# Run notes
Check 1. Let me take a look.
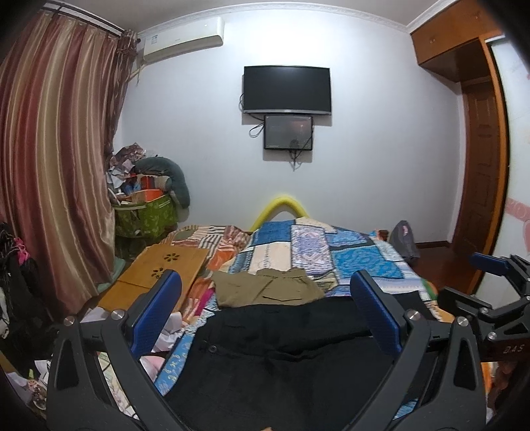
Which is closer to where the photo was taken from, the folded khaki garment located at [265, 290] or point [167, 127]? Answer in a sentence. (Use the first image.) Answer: The folded khaki garment located at [265, 290] sits closer.
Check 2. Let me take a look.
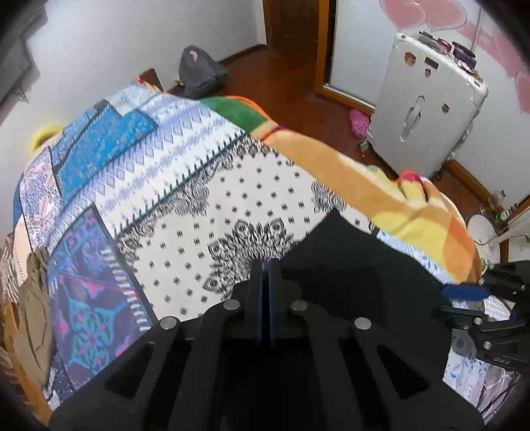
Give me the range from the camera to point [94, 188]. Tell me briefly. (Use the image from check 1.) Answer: Close to 1.20 meters.
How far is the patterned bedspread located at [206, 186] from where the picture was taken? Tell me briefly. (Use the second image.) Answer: Approximately 0.24 meters.
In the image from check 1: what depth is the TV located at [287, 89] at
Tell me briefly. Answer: Estimated at 1.44 meters.
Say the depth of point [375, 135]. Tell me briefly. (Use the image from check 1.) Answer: Maybe 1.55 meters.
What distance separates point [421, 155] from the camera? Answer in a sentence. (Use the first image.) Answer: It's roughly 1.55 meters from the lens.
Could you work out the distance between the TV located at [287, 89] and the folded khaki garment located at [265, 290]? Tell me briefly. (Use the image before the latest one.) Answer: Close to 1.52 meters.
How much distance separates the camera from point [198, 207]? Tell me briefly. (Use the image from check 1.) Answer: About 1.85 meters.
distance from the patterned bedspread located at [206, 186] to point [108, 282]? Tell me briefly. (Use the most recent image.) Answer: About 0.17 meters, straight-line.
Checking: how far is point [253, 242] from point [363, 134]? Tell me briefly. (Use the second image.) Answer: Roughly 0.99 meters.
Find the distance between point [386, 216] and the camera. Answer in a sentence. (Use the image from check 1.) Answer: The depth is 1.77 meters.
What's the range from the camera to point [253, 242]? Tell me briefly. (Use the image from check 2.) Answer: Approximately 0.20 meters.
